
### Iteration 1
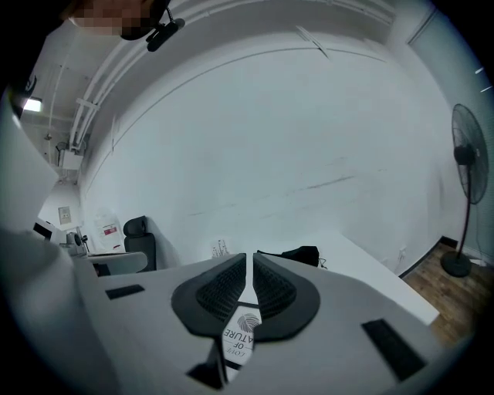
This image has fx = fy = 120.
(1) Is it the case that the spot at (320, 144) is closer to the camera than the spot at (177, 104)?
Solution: Yep.
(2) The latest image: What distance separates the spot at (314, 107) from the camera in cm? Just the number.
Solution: 54

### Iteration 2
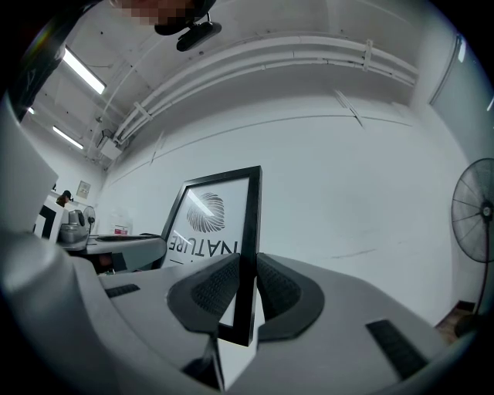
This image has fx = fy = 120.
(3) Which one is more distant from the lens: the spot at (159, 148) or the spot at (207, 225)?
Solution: spot at (159, 148)
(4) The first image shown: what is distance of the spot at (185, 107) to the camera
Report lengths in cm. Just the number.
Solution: 69
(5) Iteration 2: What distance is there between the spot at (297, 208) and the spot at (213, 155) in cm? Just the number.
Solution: 84
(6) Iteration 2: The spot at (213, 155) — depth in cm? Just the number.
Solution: 101
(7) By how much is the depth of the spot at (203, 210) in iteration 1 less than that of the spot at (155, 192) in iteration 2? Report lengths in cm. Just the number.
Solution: 39
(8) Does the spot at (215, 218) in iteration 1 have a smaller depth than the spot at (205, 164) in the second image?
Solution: Yep.
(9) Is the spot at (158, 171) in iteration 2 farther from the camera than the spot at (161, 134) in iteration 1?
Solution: Yep.
